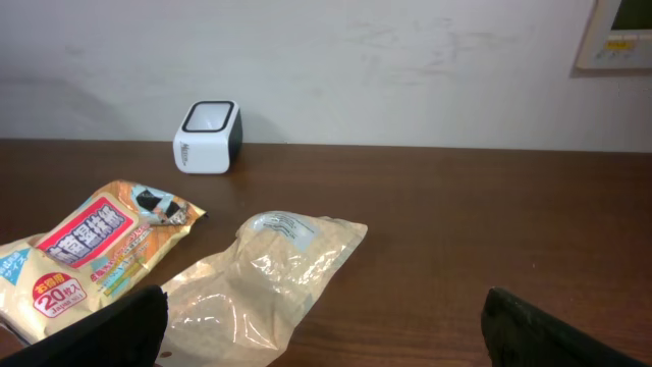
The actual distance between the point at (511, 233) and the point at (389, 343) is close to 22 cm.
Looking through the camera, the point at (389, 343) is about 27 cm away.
Of the point at (466, 113) and the point at (511, 233), the more remote from the camera is the point at (466, 113).
